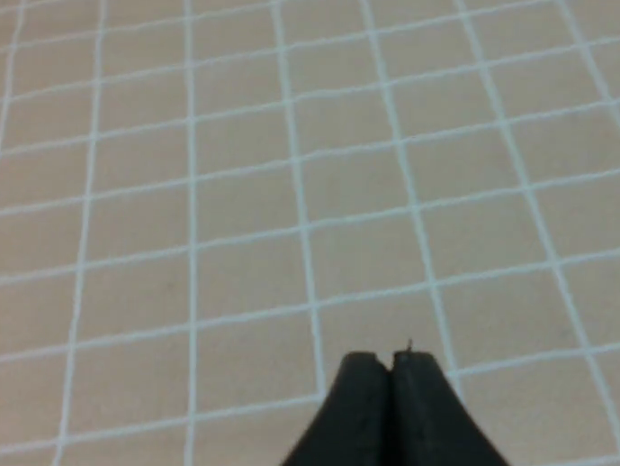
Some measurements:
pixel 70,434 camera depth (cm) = 27.7
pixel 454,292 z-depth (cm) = 28.3
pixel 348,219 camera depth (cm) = 31.2
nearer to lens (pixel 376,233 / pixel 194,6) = pixel 376,233
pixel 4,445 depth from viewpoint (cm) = 27.9
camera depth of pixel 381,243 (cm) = 30.2
